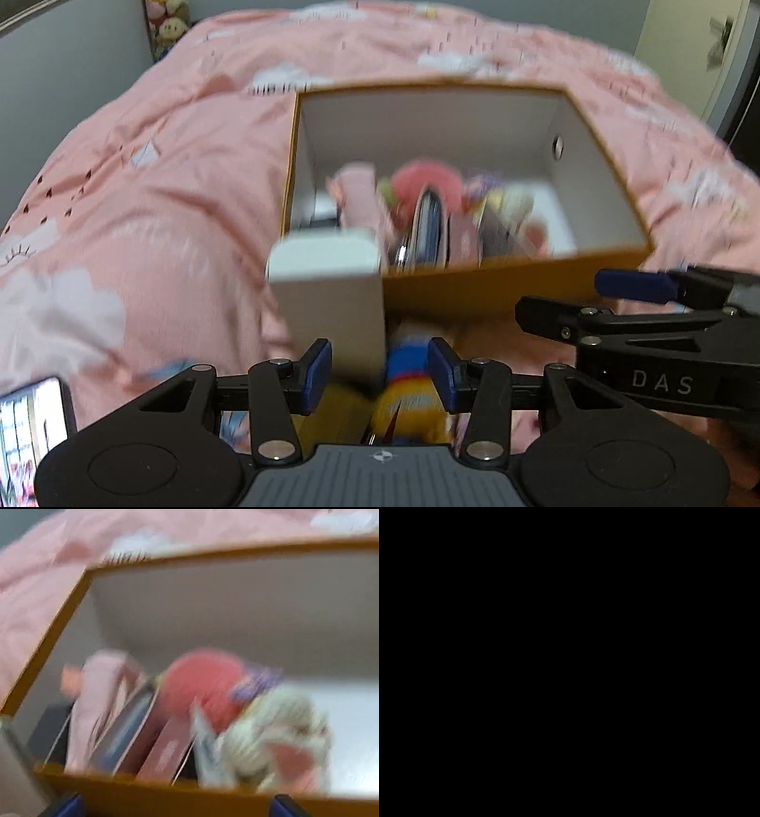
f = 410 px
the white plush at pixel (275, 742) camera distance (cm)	24.0
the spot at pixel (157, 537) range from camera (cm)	63.5
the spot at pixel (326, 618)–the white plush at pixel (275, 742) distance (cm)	16.6
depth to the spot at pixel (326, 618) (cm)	36.2
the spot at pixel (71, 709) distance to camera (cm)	32.1
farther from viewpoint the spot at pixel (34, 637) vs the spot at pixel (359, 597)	spot at pixel (34, 637)
